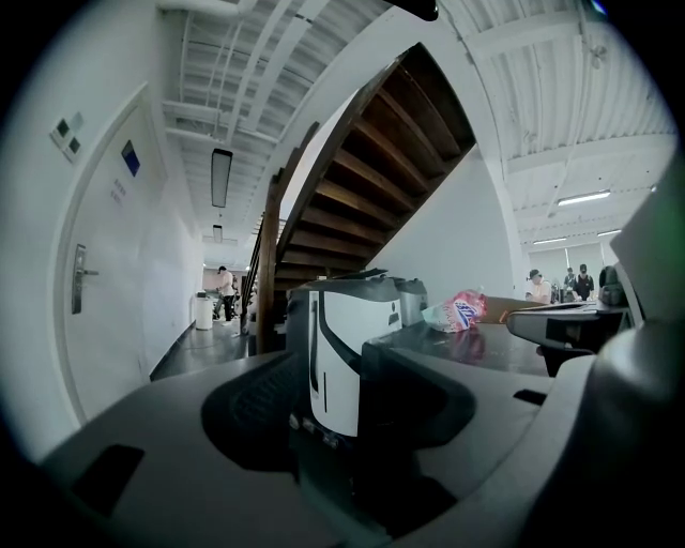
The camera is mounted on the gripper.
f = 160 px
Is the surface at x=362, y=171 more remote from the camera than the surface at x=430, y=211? Nope.
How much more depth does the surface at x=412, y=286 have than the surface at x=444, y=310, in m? Approx. 0.84 m.
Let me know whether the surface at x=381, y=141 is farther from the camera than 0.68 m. Yep.
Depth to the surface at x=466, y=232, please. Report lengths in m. Approx. 1.40 m.
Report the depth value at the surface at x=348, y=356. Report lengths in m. Approx. 0.71 m.
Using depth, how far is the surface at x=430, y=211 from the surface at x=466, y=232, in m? Approx. 0.50 m.
